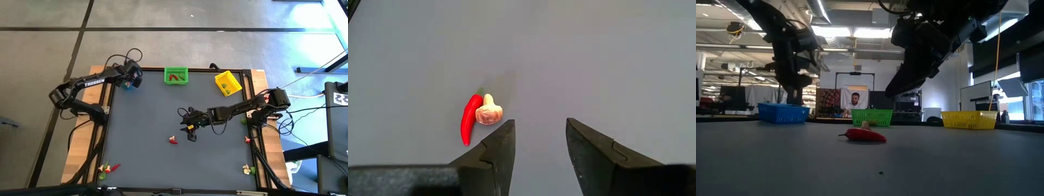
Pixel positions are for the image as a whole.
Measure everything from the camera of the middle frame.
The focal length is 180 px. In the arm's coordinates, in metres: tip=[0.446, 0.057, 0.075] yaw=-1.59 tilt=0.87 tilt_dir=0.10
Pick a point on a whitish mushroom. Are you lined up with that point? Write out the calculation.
Whitish mushroom: at (489, 113)
Spot straight below the gripper: (543, 152)
Error right in the image ≈ -0.051 m
Error up in the image ≈ 0.035 m
Image right, in the arm's axes = (cos(yaw), sin(yaw)) = (cos(-1.59), sin(-1.59)) = (-0.019, -1.000)
Image up, in the arm's axes = (-sin(yaw), cos(yaw)) = (1.000, -0.019)
Move = error right × image right + error up × image up = -0.051 × (-0.019, -1.000) + 0.035 × (1.000, -0.019) = (0.036, 0.050) m
New position = tip + move = (0.446, 0.057) + (0.036, 0.050) = (0.482, 0.107) m
Length of the move = √(0.036² + 0.050²) = 0.062 m
Lined up (within 0.02 m)? 0.062 ≥ 0.02, so no
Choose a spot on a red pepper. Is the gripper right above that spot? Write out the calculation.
Red pepper: at (470, 119)
Spot straight below the gripper: (543, 152)
Error right in the image ≈ -0.074 m
Error up in the image ≈ 0.033 m
Image right, in the arm's axes = (cos(yaw), sin(yaw)) = (cos(-1.59), sin(-1.59)) = (-0.019, -1.000)
Image up, in the arm's axes = (-sin(yaw), cos(yaw)) = (1.000, -0.019)
Move = error right × image right + error up × image up = -0.074 × (-0.019, -1.000) + 0.033 × (1.000, -0.019) = (0.034, 0.073) m
New position = tip + move = (0.446, 0.057) + (0.034, 0.073) = (0.480, 0.130) m
Length of the move = √(0.034² + 0.073²) = 0.081 m
Lined up (within 0.02 m)? 0.081 ≥ 0.02, so no
